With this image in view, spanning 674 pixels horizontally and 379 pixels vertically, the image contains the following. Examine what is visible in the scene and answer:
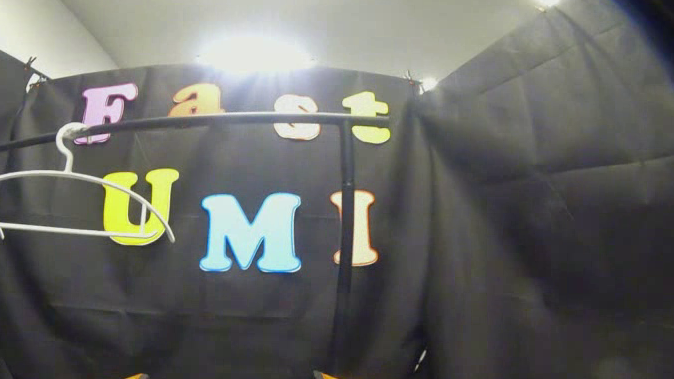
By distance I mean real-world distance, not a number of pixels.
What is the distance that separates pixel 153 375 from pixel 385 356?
82.7cm

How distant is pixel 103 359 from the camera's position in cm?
68.6

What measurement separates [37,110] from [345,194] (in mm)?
1473

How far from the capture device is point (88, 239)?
2.712 ft

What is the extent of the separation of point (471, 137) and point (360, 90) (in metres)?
0.573

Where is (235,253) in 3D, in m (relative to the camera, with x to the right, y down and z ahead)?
(-0.326, 0.235, 0.977)

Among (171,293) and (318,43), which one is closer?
(171,293)

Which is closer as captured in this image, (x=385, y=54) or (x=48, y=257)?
(x=48, y=257)

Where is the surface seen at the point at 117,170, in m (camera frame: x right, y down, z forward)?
(-0.786, -0.112, 0.972)

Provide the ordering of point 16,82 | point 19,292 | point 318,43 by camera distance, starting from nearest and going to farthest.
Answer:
point 19,292
point 16,82
point 318,43

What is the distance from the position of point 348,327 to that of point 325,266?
0.848ft

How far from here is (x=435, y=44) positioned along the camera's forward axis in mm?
2606

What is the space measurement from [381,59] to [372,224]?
7.911ft

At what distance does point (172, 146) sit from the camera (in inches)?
42.16

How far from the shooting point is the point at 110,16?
6.104 ft

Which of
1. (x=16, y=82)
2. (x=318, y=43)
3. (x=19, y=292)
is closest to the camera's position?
(x=19, y=292)

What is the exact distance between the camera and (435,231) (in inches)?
43.82

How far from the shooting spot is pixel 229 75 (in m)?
1.262

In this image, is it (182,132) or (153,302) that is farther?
(182,132)

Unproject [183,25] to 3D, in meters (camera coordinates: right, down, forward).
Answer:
(-1.146, -1.713, 2.239)

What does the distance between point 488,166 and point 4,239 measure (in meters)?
1.689

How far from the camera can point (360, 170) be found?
119.5cm

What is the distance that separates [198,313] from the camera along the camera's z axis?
2.838 feet
